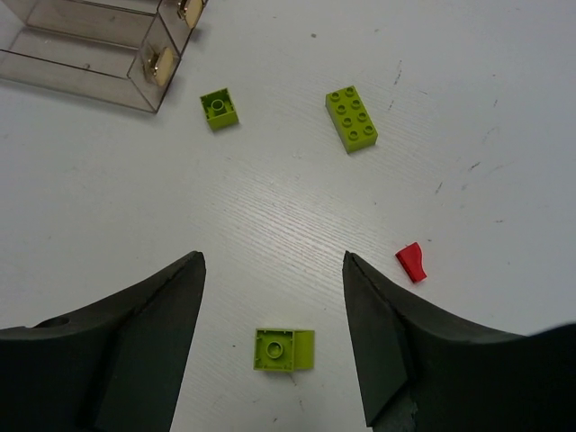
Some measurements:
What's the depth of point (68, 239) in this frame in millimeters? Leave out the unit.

363

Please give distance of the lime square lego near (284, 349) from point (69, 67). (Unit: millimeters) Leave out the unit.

345

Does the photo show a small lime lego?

Yes.

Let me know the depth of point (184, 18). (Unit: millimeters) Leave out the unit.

386

